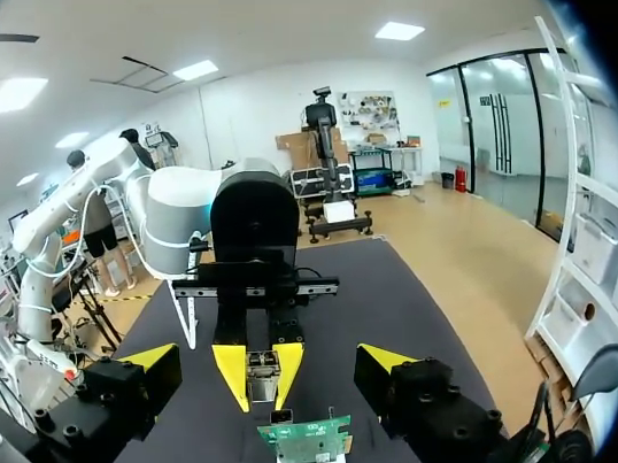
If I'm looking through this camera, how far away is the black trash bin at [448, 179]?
3176 mm
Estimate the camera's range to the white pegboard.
3178 mm
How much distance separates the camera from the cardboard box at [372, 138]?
3349 mm
